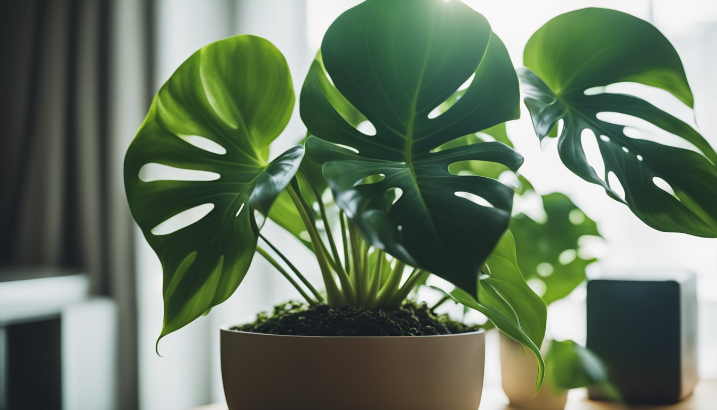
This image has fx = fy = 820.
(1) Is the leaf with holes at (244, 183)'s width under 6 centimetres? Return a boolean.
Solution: False
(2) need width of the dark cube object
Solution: Roughly 11.8 centimetres.
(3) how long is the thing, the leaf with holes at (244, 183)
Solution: Roughly 20.1 centimetres.
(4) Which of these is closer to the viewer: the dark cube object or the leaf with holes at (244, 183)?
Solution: The leaf with holes.
